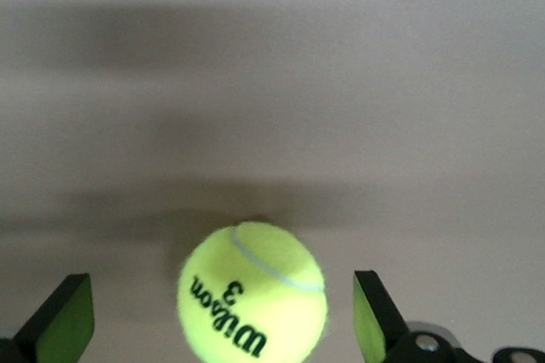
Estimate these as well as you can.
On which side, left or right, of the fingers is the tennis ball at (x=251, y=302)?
right
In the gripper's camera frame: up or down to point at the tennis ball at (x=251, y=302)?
down
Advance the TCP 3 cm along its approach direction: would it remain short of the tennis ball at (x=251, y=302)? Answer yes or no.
no
